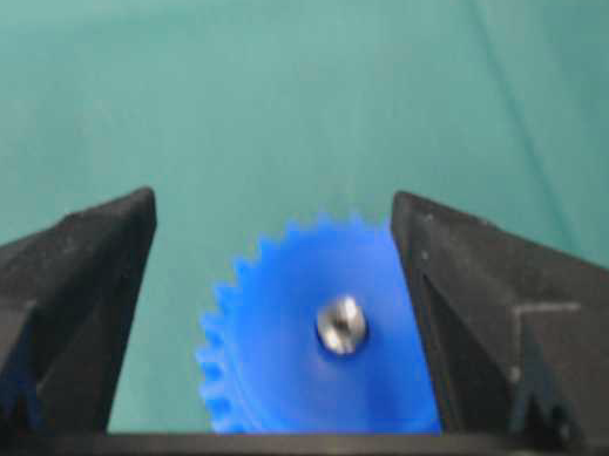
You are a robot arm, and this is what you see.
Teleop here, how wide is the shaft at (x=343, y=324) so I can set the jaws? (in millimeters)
~13 mm
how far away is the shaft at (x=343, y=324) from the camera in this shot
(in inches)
~7.4 in
